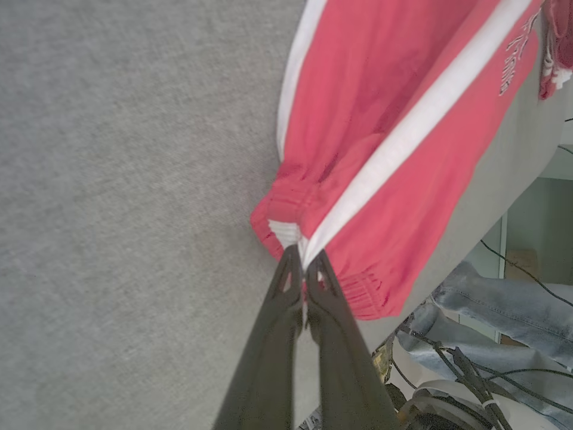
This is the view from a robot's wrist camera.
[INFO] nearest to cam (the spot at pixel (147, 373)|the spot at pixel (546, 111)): the spot at pixel (147, 373)
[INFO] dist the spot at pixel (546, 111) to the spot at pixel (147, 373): 553 mm
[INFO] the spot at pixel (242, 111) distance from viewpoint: 134 mm
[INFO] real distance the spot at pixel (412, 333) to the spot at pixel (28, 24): 897 mm
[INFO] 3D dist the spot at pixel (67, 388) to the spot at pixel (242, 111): 138 mm
